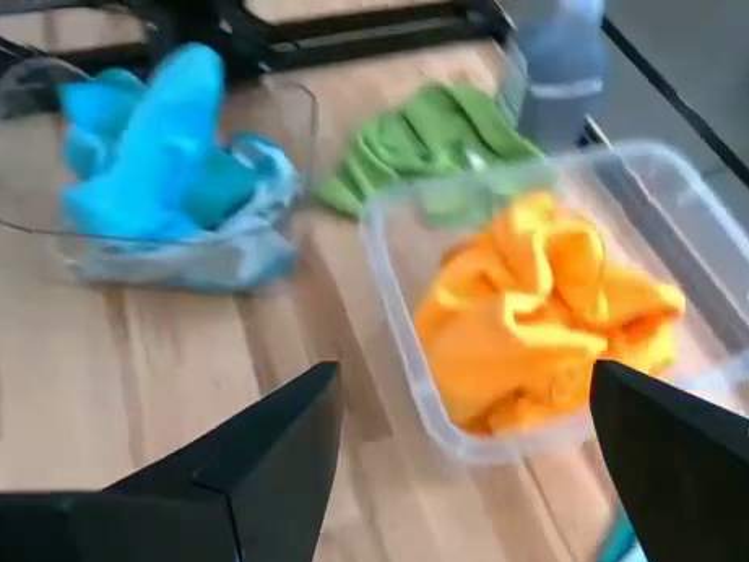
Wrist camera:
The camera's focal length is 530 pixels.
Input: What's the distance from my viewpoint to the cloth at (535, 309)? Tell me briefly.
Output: That's 35.1 cm.
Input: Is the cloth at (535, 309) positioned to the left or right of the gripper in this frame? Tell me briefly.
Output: From what I can see, right.
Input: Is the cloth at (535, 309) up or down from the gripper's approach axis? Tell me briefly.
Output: It's down in the gripper's frame.
